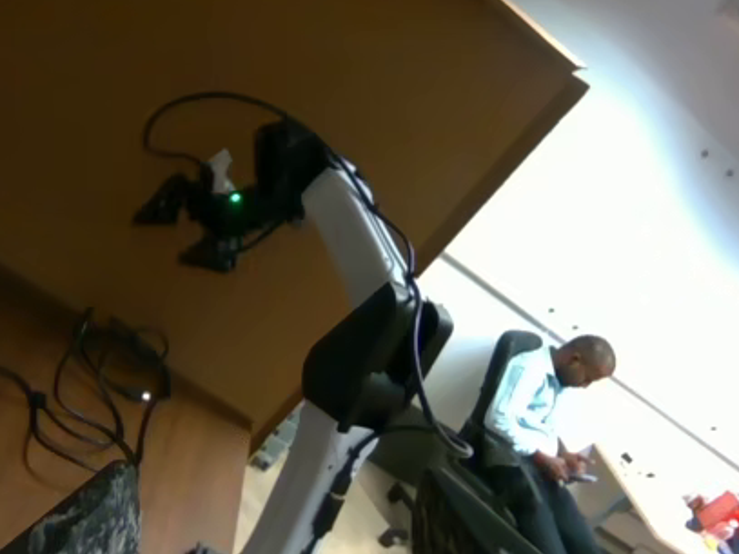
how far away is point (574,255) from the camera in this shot ~2.55 meters
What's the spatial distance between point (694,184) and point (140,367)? ~2.25 meters
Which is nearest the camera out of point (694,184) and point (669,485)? point (694,184)
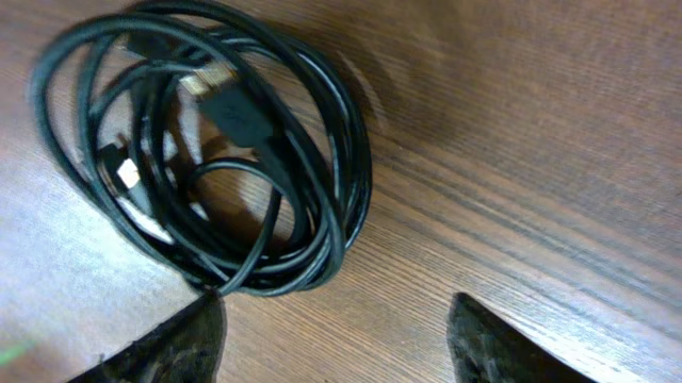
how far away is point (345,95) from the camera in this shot ~0.14 meters
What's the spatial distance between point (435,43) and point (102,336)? ~0.28 meters
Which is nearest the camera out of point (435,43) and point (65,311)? point (435,43)
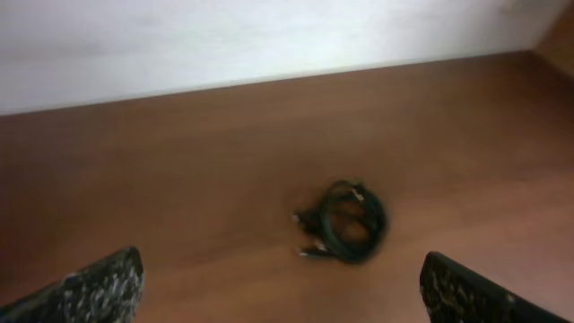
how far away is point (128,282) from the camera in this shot ~0.09 meters
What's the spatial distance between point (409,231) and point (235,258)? ~0.30 meters
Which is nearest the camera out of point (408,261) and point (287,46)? point (408,261)
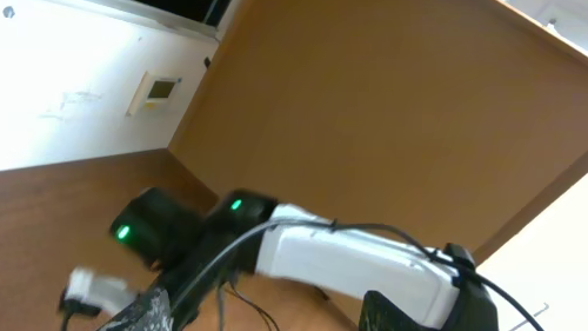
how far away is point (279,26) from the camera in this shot ~0.99 meters
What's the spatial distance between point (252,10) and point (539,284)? ~2.32 meters
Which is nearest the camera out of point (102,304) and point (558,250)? point (102,304)
